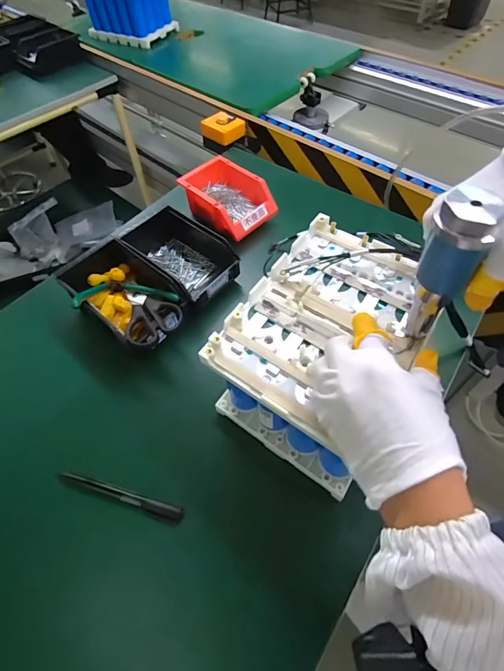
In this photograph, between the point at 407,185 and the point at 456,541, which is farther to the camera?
the point at 407,185

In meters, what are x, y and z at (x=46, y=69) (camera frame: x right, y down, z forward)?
(-0.713, -0.922, 1.180)

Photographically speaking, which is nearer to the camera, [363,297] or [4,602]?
[363,297]

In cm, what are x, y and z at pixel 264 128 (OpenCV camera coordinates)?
(3.3, -50.4, 83.8)

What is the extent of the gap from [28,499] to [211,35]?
154.8 cm

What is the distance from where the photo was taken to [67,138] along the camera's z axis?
170.9 cm

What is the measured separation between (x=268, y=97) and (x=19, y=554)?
5.010ft

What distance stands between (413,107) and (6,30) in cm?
146.5

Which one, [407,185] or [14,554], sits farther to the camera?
[407,185]

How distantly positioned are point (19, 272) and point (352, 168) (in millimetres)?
1301

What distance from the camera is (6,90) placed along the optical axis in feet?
3.834

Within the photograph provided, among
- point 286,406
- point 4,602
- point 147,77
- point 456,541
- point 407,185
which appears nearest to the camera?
point 456,541

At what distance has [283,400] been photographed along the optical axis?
1.143ft

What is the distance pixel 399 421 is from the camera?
264 millimetres

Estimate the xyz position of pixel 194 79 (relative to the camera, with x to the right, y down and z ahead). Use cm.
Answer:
(-22.0, -99.0, 131.0)

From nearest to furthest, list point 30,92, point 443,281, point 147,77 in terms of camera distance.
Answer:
point 443,281, point 147,77, point 30,92

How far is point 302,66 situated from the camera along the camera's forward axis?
4.114ft

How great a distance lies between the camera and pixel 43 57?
116.5 cm

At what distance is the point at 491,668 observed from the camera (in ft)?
0.726

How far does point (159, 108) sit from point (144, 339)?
97.8cm

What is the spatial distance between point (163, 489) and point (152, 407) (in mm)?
95

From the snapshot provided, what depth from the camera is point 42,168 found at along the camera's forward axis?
7.719ft

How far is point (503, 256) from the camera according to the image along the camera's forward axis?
246mm
